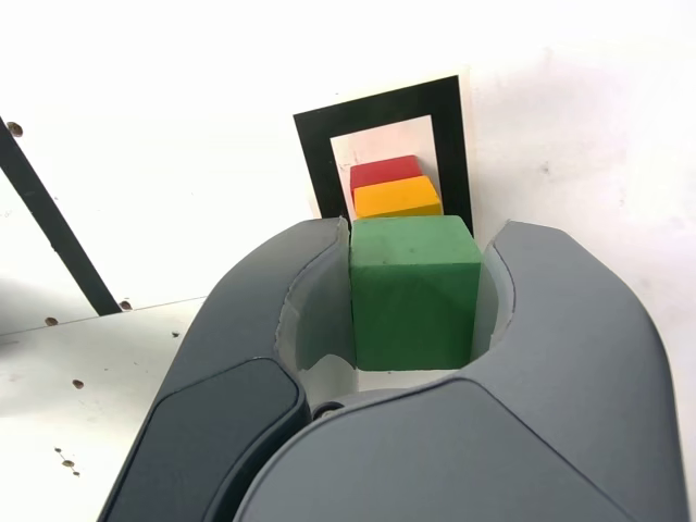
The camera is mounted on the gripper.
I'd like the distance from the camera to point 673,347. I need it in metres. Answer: 0.336
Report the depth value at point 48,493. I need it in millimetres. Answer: 442
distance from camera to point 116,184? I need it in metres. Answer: 0.273
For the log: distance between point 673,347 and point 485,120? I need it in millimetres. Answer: 250
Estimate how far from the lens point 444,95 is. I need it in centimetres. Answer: 24.5
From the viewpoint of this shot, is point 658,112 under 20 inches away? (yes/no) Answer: yes
